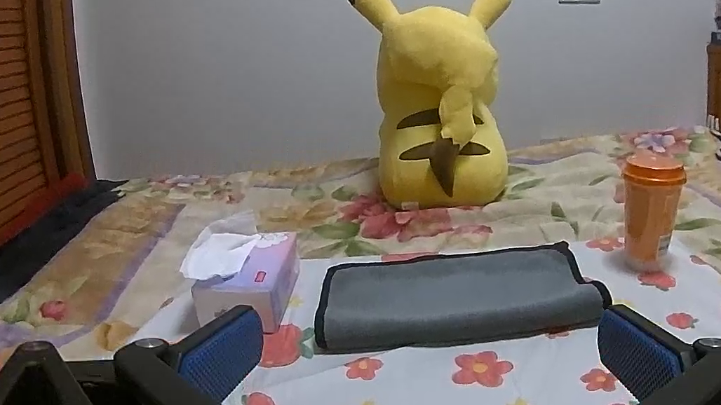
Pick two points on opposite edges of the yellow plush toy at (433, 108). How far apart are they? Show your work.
True size ~ 35.5 cm
Endpoints: (430, 6), (437, 206)
Size in the image = sqrt((437 - 430)**2 + (206 - 6)**2) = 200 px
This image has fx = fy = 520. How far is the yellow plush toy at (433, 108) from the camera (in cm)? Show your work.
Depth = focal length * true size / size in the image = 520 * 35.5 / 200 = 92.3 cm
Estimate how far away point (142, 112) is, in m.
1.80
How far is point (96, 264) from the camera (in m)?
0.66
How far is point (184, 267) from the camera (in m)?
0.50
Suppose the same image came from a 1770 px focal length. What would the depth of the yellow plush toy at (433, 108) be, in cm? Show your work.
Depth = focal length * true size / size in the image = 1770 * 35.5 / 200 = 314.2 cm
